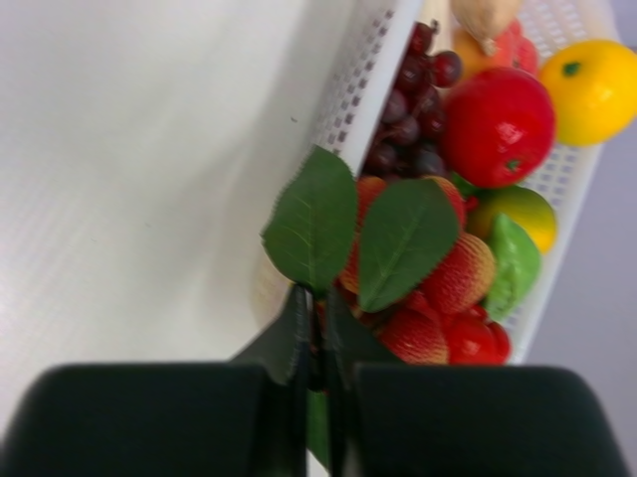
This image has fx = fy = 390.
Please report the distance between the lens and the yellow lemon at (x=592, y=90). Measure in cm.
28.4cm
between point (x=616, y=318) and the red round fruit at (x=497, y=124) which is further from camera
Point (x=616, y=318)
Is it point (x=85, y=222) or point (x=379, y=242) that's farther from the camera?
Point (x=85, y=222)
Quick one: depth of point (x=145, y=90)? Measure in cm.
21.6cm
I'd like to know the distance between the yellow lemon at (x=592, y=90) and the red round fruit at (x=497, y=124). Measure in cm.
10.7cm
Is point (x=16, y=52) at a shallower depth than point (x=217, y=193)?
Yes
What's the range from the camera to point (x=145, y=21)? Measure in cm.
20.8cm
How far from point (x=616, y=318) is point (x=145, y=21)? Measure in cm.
51.3cm
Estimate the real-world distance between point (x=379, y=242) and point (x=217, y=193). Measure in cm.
13.3cm
